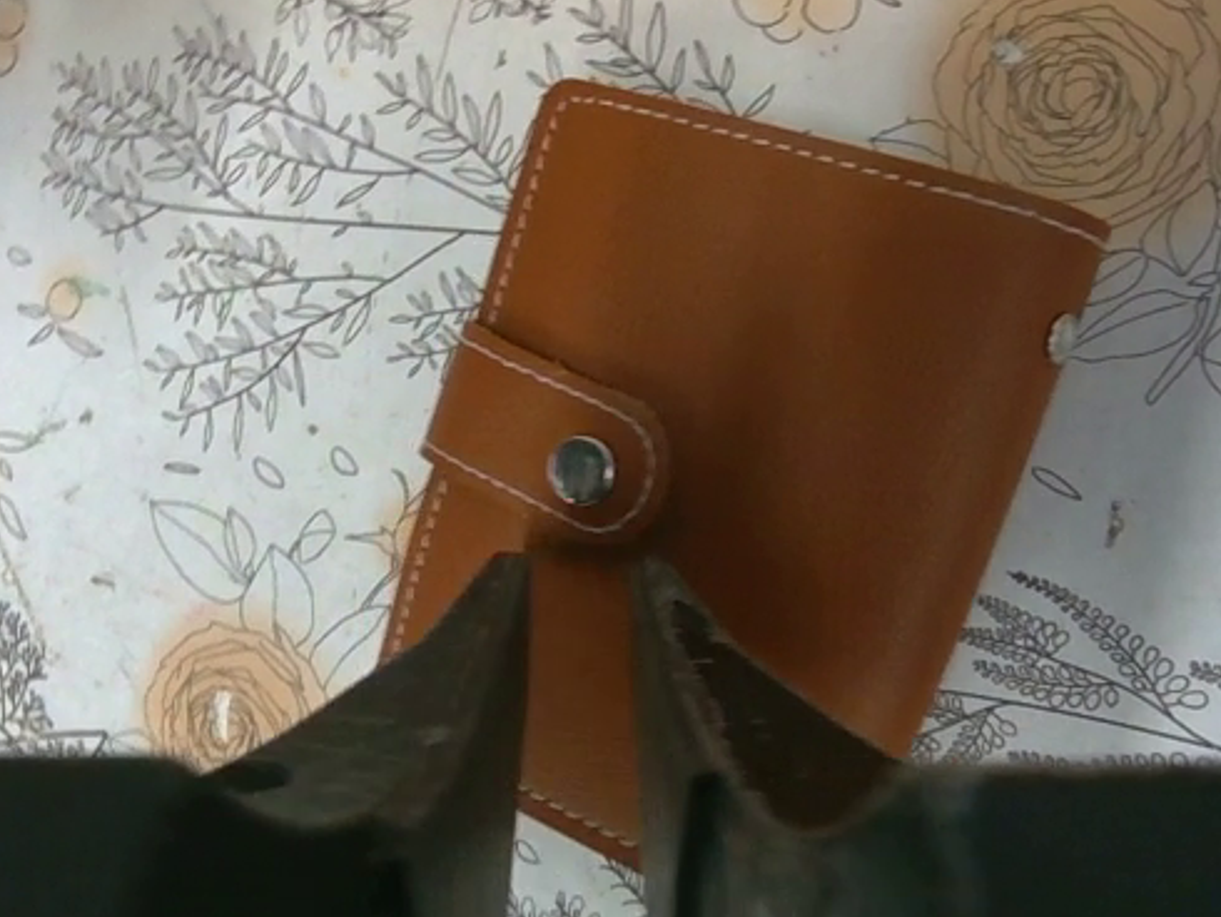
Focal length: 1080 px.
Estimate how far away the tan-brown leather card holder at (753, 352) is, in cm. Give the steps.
Physical size ≈ 7.8 cm
Opposite edges: (442, 392), (978, 580)
Apparent size = √((978 − 442)² + (580 − 392)²) = 568 px
Depth = focal length × physical size / apparent size = 1080 × 7.8 / 568 = 14.8 cm
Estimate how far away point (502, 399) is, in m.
0.154
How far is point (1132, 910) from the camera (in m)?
0.031
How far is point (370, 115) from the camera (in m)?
0.184
